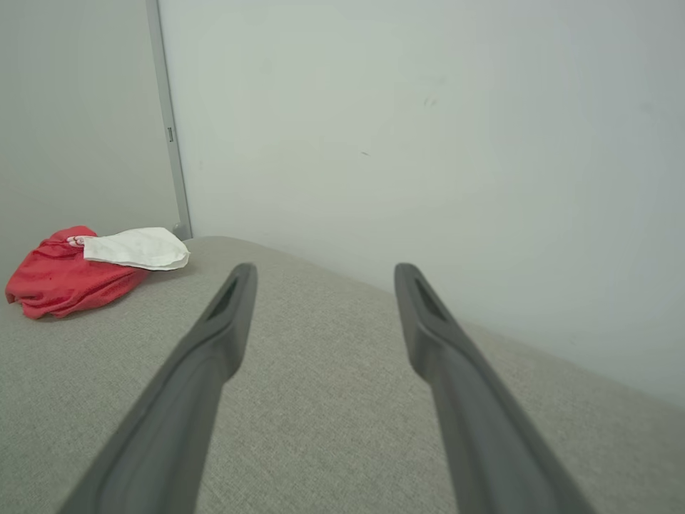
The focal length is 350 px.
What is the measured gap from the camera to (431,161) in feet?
1.862

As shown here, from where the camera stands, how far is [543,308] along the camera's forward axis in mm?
542

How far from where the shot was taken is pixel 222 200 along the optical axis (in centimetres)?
92.4

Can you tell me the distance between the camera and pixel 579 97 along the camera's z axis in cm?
43.7

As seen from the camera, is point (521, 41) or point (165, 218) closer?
point (521, 41)

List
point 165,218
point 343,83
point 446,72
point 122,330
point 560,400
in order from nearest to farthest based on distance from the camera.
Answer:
1. point 560,400
2. point 122,330
3. point 446,72
4. point 343,83
5. point 165,218

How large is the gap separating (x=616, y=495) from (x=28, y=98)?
1.067m

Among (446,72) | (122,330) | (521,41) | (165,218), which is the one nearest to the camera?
(122,330)

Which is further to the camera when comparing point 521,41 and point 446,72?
point 446,72

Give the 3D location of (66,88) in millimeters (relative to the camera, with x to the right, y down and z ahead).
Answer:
(-605, -370, 707)

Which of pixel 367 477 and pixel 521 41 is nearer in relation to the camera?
pixel 367 477

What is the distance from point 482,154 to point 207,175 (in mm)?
706

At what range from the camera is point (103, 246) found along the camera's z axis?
44.4 cm

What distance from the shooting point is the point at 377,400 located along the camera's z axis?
31.8 cm

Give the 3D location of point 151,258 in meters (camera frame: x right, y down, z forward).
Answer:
(-0.271, 0.001, 0.479)

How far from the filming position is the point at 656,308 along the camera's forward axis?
0.461 metres

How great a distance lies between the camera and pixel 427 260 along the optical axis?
0.626 meters

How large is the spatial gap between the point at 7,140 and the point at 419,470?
3.047 ft

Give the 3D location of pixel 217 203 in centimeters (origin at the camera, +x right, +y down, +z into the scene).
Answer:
(-34.6, -15.1, 94.3)

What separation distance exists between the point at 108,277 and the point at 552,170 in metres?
0.602

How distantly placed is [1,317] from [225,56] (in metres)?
0.654

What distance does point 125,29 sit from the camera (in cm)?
76.6
